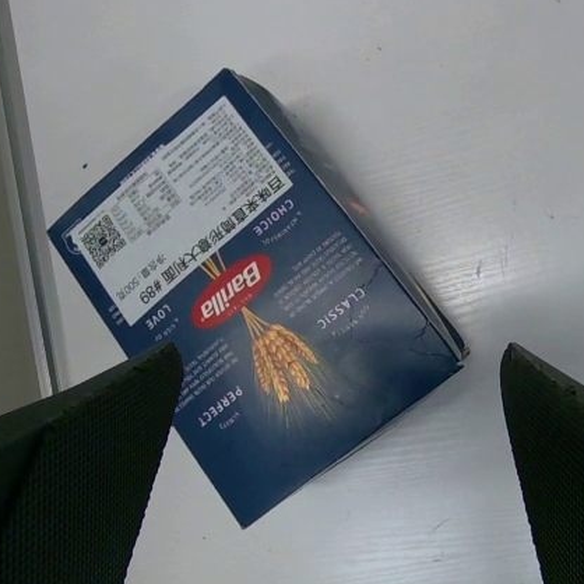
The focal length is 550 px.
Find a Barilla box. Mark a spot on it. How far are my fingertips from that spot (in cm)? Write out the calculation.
Where the fingertips would meet: pixel (336, 350), depth: about 14.9 cm
Barilla box: pixel (224, 245), depth: about 27.4 cm
Forward = object depth - fingertip depth = 27.4 - 14.9 = 12.5 cm
Right of the fingertips: about -6.1 cm
Down from the fingertips: about -3.8 cm
Total distance = sqrt(forward^2 + right^2 + down^2) = sqrt(12.5^2 + (-6.1)^2 + (-3.8)^2) = 14.4 cm
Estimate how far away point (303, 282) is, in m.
0.26
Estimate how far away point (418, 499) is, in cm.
32.3
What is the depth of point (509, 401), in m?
0.14
